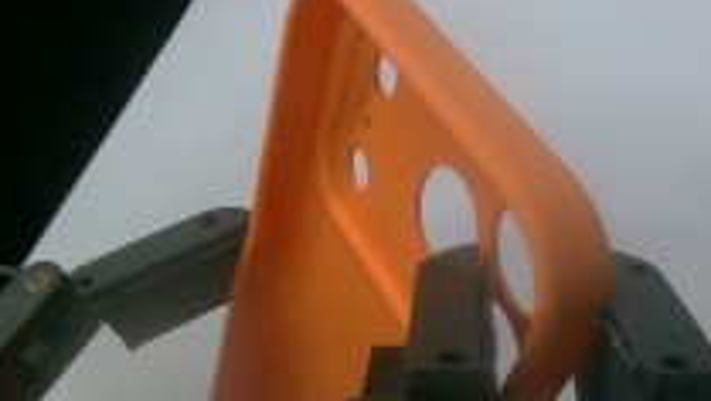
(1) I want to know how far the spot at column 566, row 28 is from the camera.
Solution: The camera is 31.2cm from the spot at column 566, row 28.
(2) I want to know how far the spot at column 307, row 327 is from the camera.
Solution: The camera is 16.0cm from the spot at column 307, row 327.
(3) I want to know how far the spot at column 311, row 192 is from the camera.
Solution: The camera is 14.2cm from the spot at column 311, row 192.
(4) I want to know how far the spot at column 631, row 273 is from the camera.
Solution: The camera is 9.0cm from the spot at column 631, row 273.
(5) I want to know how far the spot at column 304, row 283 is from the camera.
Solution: The camera is 15.7cm from the spot at column 304, row 283.
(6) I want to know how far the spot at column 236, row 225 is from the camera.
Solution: The camera is 16.2cm from the spot at column 236, row 225.
